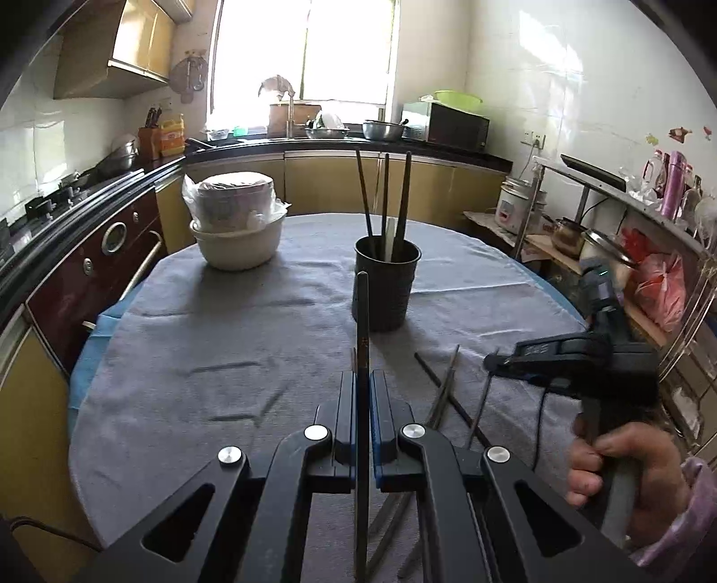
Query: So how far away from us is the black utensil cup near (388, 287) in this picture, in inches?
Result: 12.5 inches
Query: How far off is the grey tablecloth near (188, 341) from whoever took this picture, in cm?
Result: 30.9 centimetres
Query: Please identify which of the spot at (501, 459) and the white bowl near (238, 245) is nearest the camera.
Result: the spot at (501, 459)
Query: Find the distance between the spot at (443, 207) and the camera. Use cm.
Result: 134.8 centimetres
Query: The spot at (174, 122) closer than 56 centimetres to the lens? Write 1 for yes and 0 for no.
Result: 0
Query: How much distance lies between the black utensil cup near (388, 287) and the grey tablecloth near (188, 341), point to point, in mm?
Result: 264 millimetres
